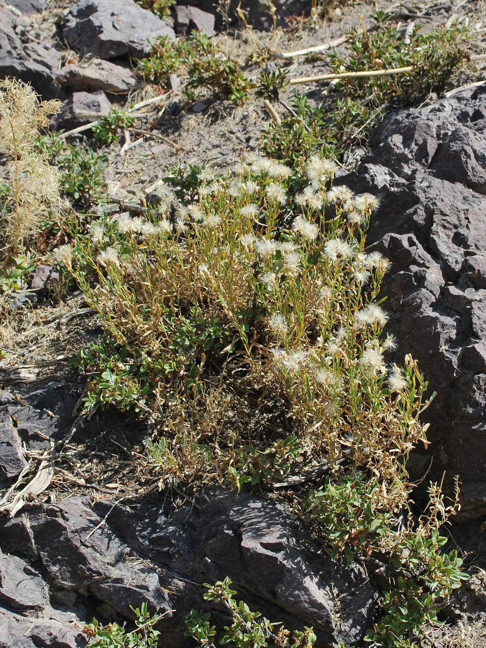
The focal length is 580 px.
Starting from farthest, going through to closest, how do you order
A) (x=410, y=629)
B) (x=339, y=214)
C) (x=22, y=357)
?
(x=22, y=357) > (x=339, y=214) > (x=410, y=629)

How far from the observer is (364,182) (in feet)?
14.1

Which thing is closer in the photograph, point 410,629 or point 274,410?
point 410,629

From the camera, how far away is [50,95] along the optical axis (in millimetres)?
6871

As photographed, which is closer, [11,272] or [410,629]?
[410,629]

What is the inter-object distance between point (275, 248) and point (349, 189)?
991mm

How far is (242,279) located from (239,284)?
0.14ft

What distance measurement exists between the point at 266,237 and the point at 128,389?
1344mm

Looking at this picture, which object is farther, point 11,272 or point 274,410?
point 11,272

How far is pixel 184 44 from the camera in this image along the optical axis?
7.23 meters

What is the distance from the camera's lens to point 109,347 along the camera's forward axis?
12.6ft

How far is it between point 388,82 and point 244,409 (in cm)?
366

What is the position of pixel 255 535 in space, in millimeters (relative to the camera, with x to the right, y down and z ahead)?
(68, 1133, 3088)

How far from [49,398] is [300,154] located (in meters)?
2.87

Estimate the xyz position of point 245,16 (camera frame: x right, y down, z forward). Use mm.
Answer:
(29, -4300, 8070)

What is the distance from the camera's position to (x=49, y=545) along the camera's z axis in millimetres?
3166

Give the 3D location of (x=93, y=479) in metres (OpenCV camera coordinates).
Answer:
(-0.90, 0.93, 3.45)

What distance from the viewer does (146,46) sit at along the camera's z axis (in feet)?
24.1

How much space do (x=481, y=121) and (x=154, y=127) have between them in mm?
3518

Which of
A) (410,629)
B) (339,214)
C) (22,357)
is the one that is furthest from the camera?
(22,357)

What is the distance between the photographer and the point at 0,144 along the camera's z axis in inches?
182

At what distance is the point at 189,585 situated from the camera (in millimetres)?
3078

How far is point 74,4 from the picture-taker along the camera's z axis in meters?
8.05
